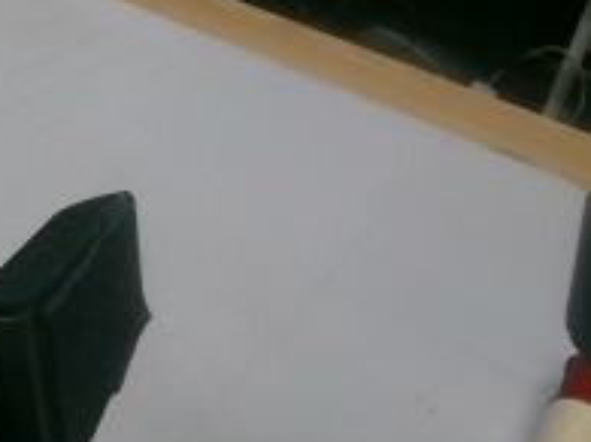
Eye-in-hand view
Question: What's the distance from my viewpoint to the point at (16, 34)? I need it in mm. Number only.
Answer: 434

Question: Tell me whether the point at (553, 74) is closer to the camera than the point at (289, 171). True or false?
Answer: False.

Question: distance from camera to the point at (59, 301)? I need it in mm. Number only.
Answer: 71

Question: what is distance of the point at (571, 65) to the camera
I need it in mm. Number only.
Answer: 1535

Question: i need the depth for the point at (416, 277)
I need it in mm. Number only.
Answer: 301

